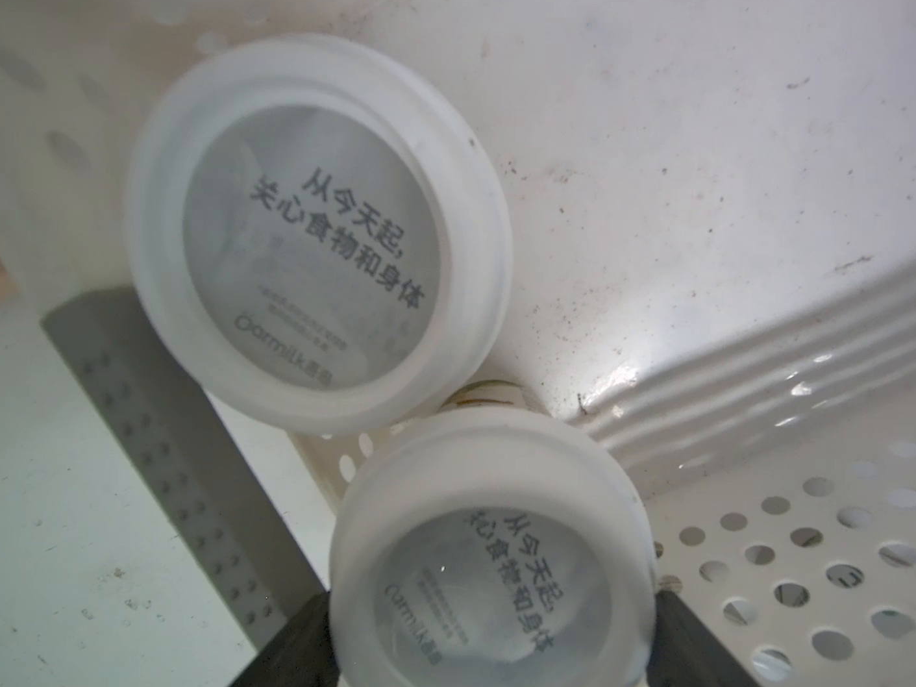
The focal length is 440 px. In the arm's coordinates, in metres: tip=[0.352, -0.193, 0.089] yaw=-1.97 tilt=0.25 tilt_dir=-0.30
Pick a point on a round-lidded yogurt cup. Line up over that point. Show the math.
Round-lidded yogurt cup: at (490, 581)
Going straight down, the gripper lands at: (496, 612)
Error right in the picture ≈ -0.001 m
Error up in the picture ≈ 0.013 m
Picture right, in the arm's axes = (cos(yaw), sin(yaw)) = (cos(-1.97), sin(-1.97)) = (-0.389, -0.921)
Picture up, in the arm's axes = (-sin(yaw), cos(yaw)) = (0.921, -0.389)
Move = error right · picture right + error up · picture up = -0.001 · (-0.389, -0.921) + 0.013 · (0.921, -0.389) = (0.012, -0.004) m
Target = tip + move = (0.352, -0.193) + (0.012, -0.004) = (0.364, -0.197) m
Distance to move = √(0.012² + (-0.004)²) = 0.013 m
Lined up before moving (within 0.02 m)? 0.013 < 0.02, so yes
